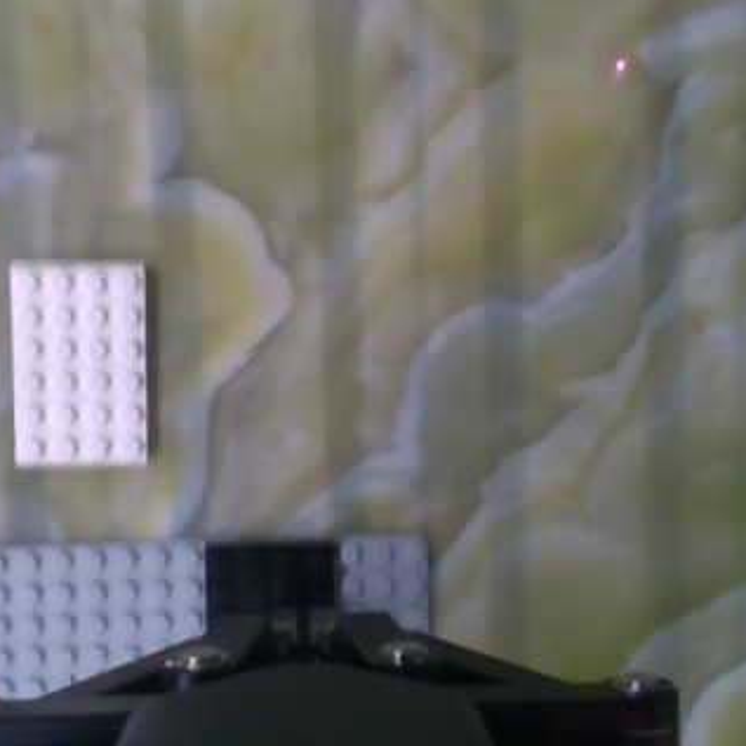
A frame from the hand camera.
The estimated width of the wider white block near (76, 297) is 0.032 meters.
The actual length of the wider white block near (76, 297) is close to 0.049 meters.
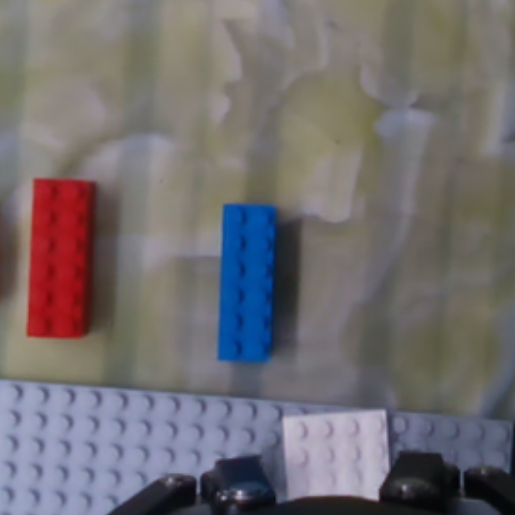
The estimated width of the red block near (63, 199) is 0.018 meters.
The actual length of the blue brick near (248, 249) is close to 0.047 meters.
